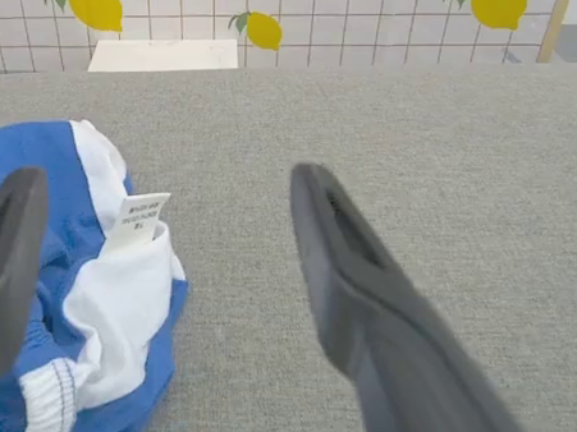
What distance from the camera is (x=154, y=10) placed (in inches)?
35.64

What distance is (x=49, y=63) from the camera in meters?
0.936

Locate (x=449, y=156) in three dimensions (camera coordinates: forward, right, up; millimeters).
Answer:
(376, 86, 34)

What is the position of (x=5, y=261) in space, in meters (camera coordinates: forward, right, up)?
(0.087, -0.041, -0.007)

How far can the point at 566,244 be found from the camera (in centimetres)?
32.7

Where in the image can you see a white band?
[111, 306]

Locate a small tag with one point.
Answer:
[142, 212]

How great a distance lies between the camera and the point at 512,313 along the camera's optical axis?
0.292 meters

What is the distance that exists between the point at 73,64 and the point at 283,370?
826mm

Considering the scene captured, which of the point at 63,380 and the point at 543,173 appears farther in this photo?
the point at 543,173

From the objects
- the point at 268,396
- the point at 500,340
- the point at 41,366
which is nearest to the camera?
the point at 41,366

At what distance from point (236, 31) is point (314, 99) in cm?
56.4

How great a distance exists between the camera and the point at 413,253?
1.033ft

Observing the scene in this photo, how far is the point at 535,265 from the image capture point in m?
0.316

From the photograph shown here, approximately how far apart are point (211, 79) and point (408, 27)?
60.4cm

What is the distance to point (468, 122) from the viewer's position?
407mm

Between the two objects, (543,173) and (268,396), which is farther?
(543,173)

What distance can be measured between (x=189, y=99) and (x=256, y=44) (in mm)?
576

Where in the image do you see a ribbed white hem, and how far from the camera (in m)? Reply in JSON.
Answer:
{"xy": [45, 387], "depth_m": 0.182}

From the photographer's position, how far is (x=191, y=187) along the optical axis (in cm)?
33.7
